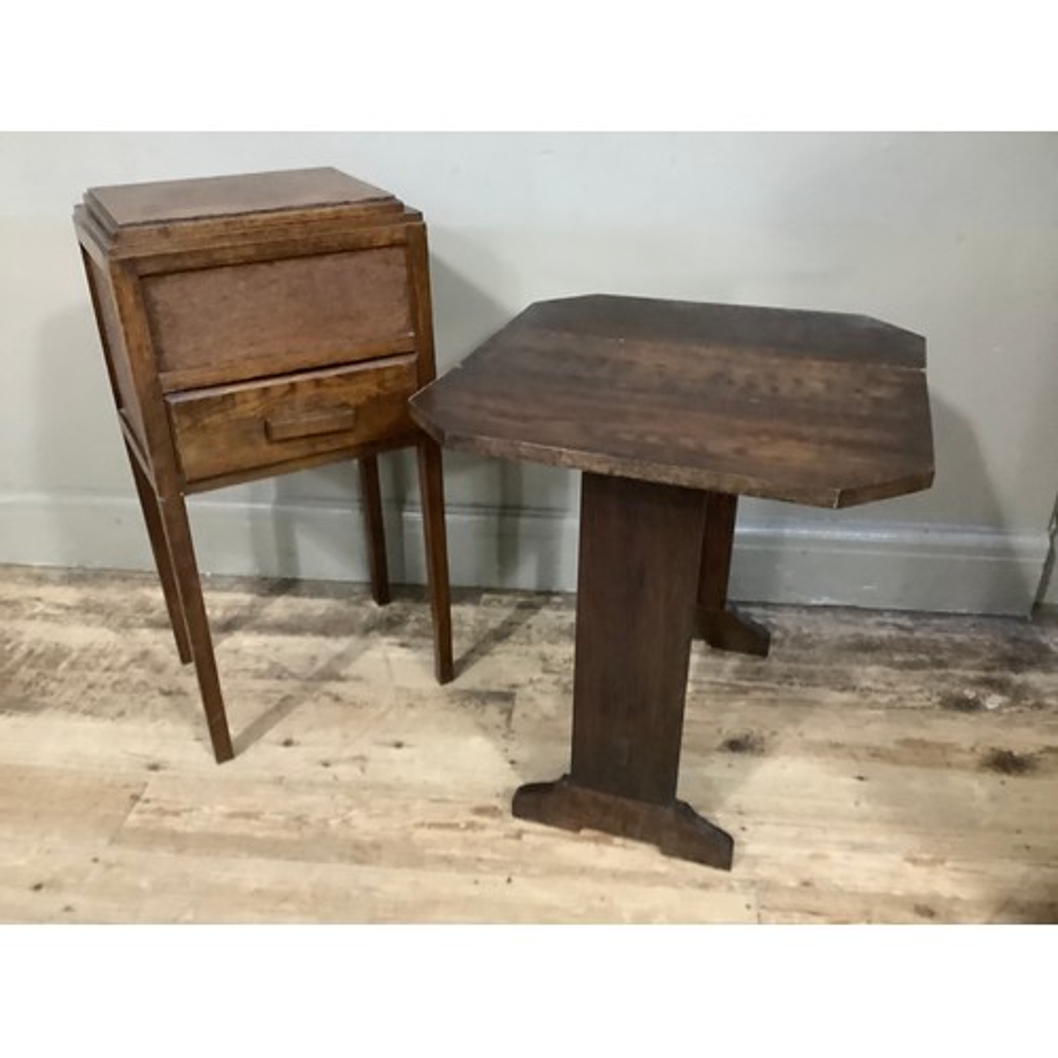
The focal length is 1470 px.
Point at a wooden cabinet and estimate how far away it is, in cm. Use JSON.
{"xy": [261, 360], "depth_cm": 183.4}
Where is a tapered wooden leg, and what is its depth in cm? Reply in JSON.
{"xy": [631, 673], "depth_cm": 182.1}
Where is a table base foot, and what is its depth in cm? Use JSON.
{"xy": [627, 819], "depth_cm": 191.7}
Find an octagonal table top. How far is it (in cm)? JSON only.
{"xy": [699, 396], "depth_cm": 171.0}
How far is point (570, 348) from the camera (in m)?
1.841
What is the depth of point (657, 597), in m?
1.758
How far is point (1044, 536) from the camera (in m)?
2.329
